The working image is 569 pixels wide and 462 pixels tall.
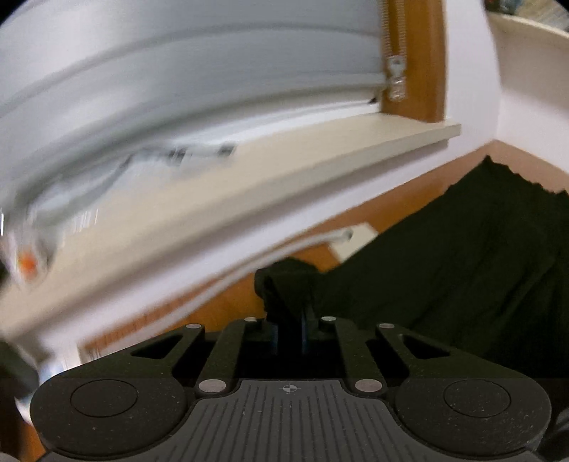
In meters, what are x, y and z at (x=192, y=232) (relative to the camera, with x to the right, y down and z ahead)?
(-0.081, -0.002, 0.214)

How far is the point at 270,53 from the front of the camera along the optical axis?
295 mm

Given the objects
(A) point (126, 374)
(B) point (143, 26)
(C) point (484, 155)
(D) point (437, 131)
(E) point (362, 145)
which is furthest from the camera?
(C) point (484, 155)

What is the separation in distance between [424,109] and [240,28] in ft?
1.103

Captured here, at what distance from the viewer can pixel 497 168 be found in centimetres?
45.1

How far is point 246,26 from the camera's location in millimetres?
261

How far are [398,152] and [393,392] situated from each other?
1.171 ft

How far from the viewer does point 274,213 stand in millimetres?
322

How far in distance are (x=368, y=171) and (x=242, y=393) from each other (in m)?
0.386

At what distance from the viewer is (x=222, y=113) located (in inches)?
12.15

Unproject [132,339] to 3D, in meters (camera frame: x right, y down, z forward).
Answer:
(-0.165, 0.112, 0.231)

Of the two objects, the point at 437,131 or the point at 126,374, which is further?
the point at 437,131

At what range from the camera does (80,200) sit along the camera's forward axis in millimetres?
206

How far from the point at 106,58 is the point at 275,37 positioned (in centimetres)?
21.8

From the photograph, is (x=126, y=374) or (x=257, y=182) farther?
(x=257, y=182)

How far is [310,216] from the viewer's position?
1.168 ft

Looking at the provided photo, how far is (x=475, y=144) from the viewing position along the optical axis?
25.44 inches
